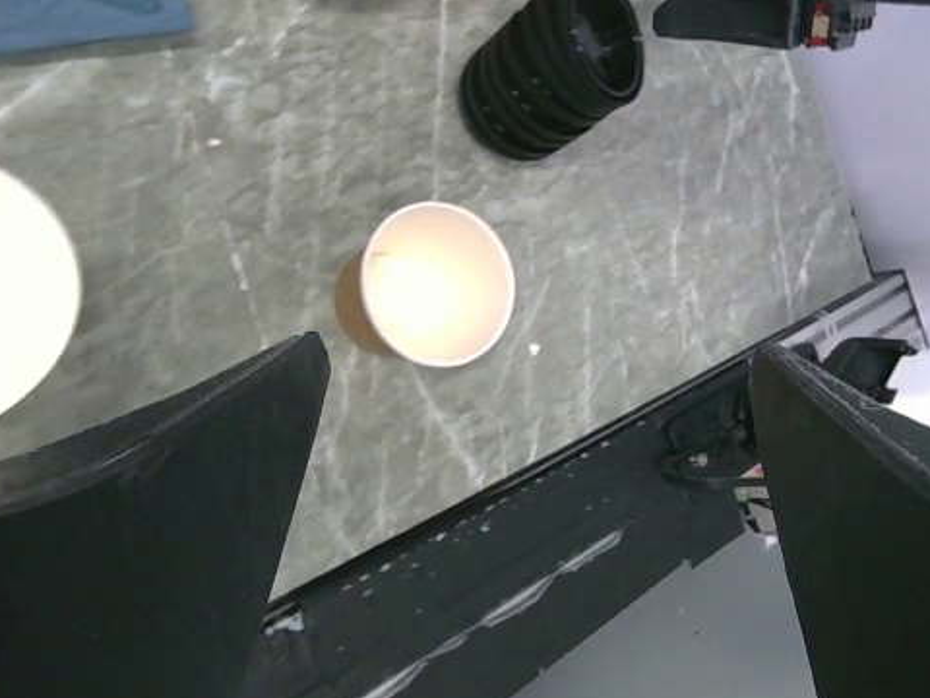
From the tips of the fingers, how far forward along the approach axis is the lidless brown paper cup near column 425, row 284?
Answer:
I'd say 21.0 cm.
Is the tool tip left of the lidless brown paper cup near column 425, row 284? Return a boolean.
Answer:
false
